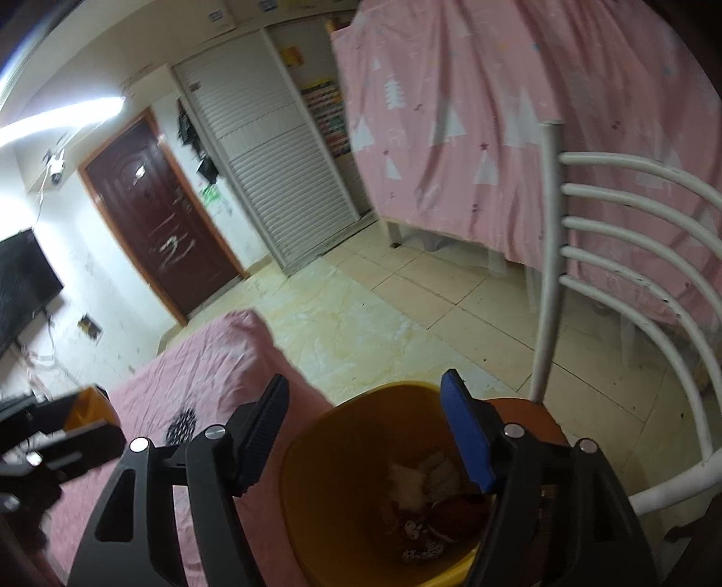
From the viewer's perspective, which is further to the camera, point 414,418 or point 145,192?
point 145,192

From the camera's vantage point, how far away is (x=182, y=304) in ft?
7.75

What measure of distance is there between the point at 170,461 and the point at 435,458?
398 millimetres

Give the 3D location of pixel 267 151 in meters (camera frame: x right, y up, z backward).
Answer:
(-0.689, 1.135, -1.686)

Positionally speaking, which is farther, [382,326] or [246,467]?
[382,326]

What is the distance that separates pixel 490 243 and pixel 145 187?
273.7 centimetres

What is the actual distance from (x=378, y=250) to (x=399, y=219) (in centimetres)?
41.1

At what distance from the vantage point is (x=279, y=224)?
1.97 m

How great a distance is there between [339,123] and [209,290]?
196.4 centimetres

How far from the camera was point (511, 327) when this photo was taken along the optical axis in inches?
40.49

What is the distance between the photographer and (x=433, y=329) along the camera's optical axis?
120.2cm

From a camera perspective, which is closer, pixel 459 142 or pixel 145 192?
pixel 459 142

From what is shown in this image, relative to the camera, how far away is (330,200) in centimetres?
209.4

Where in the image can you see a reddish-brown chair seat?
[533,420]

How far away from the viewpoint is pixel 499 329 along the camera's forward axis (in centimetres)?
104.3

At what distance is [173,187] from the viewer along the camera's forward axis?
190.7 centimetres

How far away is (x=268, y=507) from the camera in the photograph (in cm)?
16.4

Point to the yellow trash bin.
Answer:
(343,488)

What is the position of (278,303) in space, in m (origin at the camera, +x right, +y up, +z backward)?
(-0.605, 0.032, -1.923)
